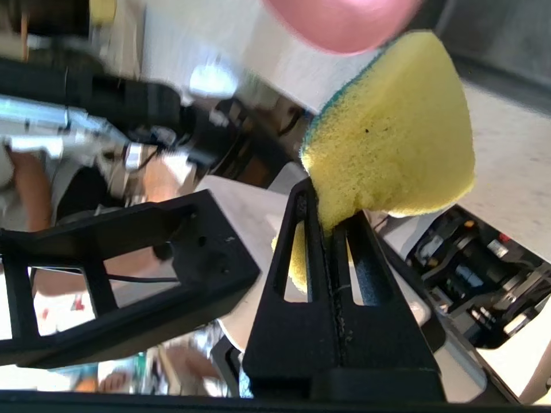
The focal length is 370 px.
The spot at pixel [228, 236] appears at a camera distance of twenty-seven centimetres.
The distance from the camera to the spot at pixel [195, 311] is twenty-three centimetres.
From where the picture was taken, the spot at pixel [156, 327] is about twenty-two centimetres away.
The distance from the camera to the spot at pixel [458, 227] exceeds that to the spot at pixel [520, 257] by fifteen centimetres.
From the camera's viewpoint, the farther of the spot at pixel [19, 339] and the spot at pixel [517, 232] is the spot at pixel [517, 232].
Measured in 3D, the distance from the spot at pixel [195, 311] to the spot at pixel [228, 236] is six centimetres.
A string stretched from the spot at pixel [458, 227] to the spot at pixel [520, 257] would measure eighteen centimetres.
